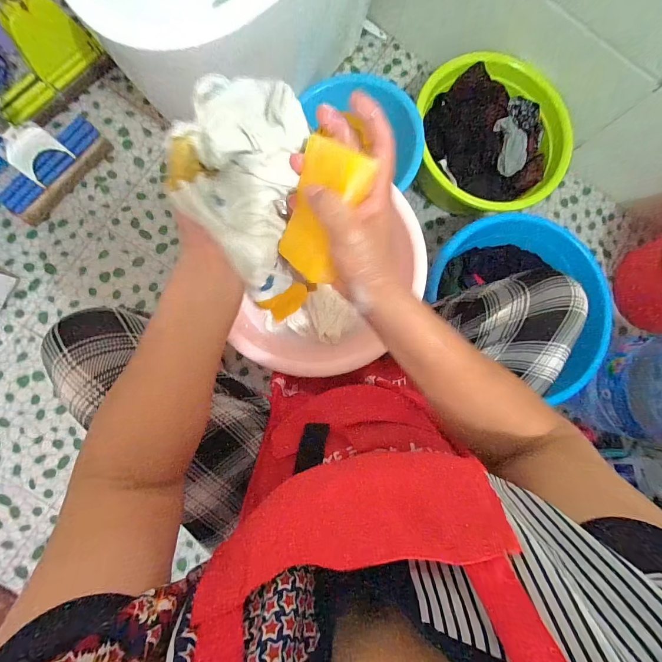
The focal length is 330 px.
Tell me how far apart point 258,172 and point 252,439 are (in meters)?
0.30

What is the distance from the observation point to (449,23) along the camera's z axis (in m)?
0.89

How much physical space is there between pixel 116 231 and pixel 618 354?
4.147ft

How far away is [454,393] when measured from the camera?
0.30m

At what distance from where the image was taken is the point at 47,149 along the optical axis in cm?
72.2

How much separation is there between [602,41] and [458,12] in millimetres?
358

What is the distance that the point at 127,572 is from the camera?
0.777 feet

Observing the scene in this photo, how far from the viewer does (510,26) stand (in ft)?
2.77

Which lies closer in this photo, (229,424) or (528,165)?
(229,424)

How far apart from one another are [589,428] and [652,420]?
0.14m

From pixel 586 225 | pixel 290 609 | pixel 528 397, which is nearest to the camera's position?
pixel 290 609

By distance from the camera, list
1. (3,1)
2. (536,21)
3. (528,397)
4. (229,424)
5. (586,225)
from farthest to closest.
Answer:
(586,225) > (536,21) > (3,1) > (229,424) > (528,397)

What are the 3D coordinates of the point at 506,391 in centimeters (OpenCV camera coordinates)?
(15.7, 5.4, 29.4)

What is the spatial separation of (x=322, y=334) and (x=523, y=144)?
71.2 centimetres

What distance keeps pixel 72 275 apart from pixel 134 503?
774 millimetres

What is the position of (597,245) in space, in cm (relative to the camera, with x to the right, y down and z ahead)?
(79.7, -25.4, 98.3)

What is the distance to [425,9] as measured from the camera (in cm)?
89.1

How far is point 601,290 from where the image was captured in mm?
751

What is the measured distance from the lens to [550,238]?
777 mm

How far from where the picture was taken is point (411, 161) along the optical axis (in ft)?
2.48

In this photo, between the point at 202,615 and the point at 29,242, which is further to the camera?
the point at 29,242

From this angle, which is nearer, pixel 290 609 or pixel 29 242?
pixel 290 609

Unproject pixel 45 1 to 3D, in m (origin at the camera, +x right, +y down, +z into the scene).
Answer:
(-0.594, -0.685, 0.683)
